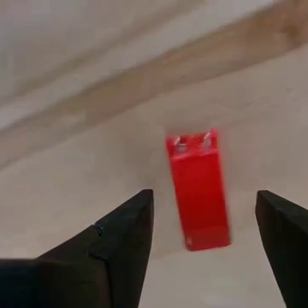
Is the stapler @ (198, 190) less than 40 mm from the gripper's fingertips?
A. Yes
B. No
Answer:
A.
